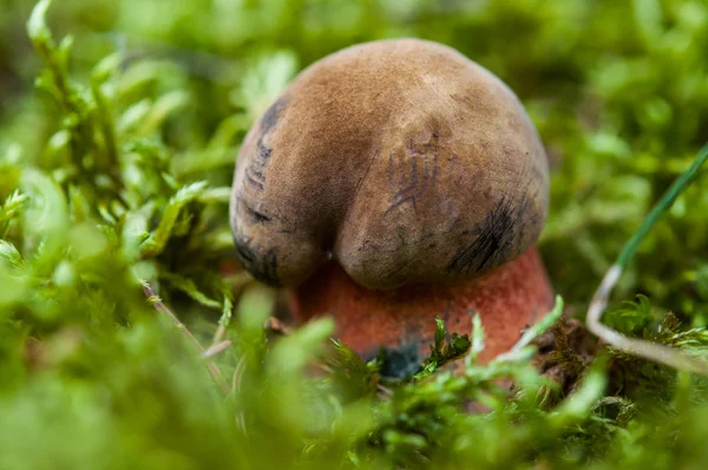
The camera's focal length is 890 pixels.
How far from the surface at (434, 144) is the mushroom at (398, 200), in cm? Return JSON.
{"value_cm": 1.1}

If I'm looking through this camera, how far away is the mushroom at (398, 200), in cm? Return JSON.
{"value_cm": 14.5}

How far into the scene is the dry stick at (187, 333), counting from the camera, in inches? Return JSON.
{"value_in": 5.8}

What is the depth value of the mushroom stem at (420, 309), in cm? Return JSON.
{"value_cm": 16.1}

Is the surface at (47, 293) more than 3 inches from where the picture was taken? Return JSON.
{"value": true}

